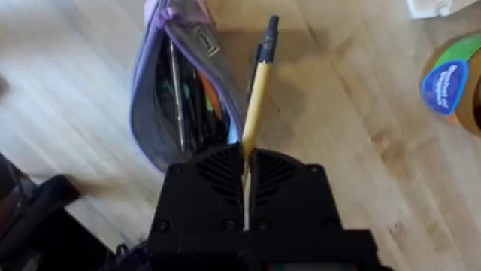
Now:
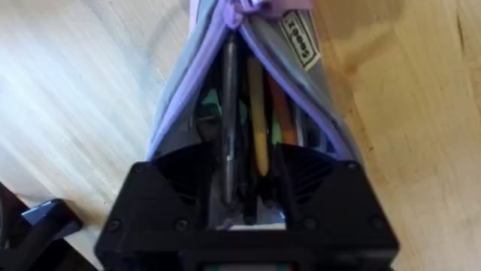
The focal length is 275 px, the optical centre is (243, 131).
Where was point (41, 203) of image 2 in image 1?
[46, 180]
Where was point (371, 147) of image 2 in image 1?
[278, 110]
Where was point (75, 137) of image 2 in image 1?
[72, 123]
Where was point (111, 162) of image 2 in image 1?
[100, 140]
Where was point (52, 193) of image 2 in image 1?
[55, 169]
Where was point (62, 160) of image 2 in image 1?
[62, 142]
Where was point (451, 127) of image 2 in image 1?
[325, 92]
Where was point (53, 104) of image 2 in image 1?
[56, 100]
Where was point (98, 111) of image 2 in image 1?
[89, 102]
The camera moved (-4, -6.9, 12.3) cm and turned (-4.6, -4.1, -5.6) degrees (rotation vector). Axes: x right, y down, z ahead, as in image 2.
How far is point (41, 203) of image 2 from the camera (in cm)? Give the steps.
In image 1: (46, 180)
Lens distortion: small
Without the rotation = (46, 180) rotated by (4.6, 4.1, 5.6) degrees = (73, 138)
Shift in y = 138 - 203 = -65 px
Pixels from centre = 138 - 131 = 7 px
Depth = (focal length · move down - pixels from centre · move ahead) / shift = (275 · (-6.9) - 7 · 12.3) / (-65) = (-1897.5 - 86.1) / (-65) = -1983.6 / (-65) = 30.5 cm
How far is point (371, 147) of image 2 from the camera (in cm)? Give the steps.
In image 1: (278, 110)
Lens distortion: small
Without the rotation = (278, 110) rotated by (4.6, 4.1, 5.6) degrees = (302, 92)
Shift in x = 302 - 371 = -69 px
Pixels from centre = 302 - 243 = 59 px
Depth = (focal length · move right - pixels from centre · move ahead) / shift = (275 · (-4) - 59 · 12.3) / (-69) = (-1100 - 725.7) / (-69) = -1825.7 / (-69) = 26.5 cm
